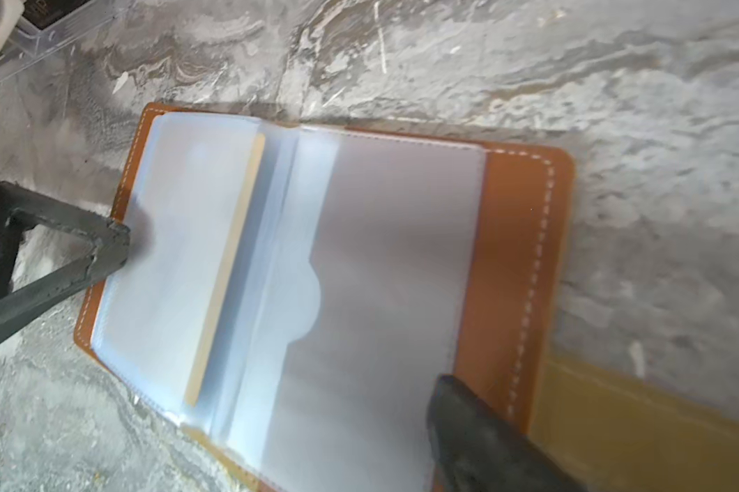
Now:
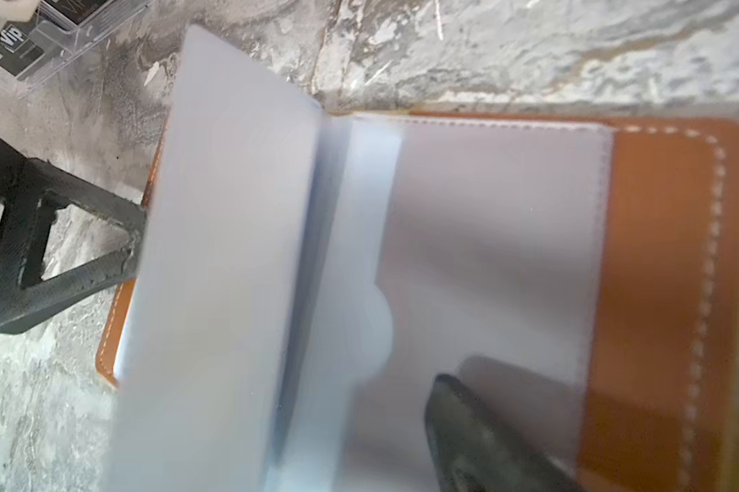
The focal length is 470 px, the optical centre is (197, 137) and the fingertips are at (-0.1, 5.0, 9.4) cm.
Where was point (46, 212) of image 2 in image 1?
[14, 231]
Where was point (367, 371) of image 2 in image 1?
[300, 334]
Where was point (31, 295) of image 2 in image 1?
out of view
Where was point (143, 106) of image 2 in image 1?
[111, 114]
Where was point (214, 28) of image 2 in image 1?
[184, 46]
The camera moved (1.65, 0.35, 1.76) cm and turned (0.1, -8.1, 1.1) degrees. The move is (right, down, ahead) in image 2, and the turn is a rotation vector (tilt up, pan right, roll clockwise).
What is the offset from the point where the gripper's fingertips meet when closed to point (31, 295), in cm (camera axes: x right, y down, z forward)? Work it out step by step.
Match in image 1: out of view, so can't triangulate
Depth ≈ 17.3 cm
Right of the camera ≈ -6.1 cm
Down from the camera ≈ 5.5 cm
From the fingertips = (right, down, depth) − fingertips = (-6.1, 5.5, 17.3) − (-0.1, 5.0, 9.4) = (-6.0, 0.5, 7.9) cm
Between the fingers? no
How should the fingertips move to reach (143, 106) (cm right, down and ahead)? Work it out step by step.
Match in image 1: (111, 114)
Lens distortion: small
Without the rotation = (111, 114) rotated by (-0.1, 8.1, -1.1) degrees = (178, 116)
Disparity in x = 178 − 143 = 35 px
Pixels from centre = 178 − 197 = -19 px
Depth = (focal length × move right − pixels from centre × move ahead) / disparity = (470 × 1.65 − (-19) × 1.76) / 35 = (775.5 − (-33.44)) / 35 = 808.94 / 35 = 23.1 cm
Right of the camera = (x − centre x) × depth / focal length = (143 − 197) × 23.1 / 470 = -2.7 cm
Down from the camera = (y − centre y) × depth / focal length = (106 − 137) × 23.1 / 470 = -1.5 cm
From the fingertips = (right, down, depth) − fingertips = (-2.7, -1.5, 23.1) − (-0.1, 5.0, 9.4) = (-2.6, -6.5, 13.7) cm
Between the fingers? no
